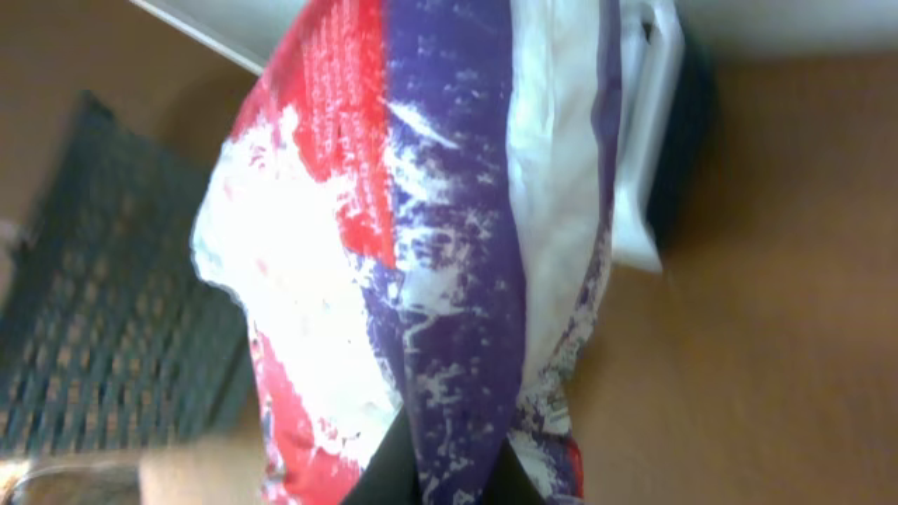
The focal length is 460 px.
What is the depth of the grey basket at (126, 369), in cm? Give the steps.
Actual size ≈ 37.2 cm
Edge pixels: (126, 131), (126, 446)
Apparent size = 446 - 131 = 315 px
Distance = focal length · actual size / apparent size = 460 · 37.2 / 315 = 54.3 cm
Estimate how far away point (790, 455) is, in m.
0.194
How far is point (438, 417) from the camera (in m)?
0.069
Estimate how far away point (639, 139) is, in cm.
22.1
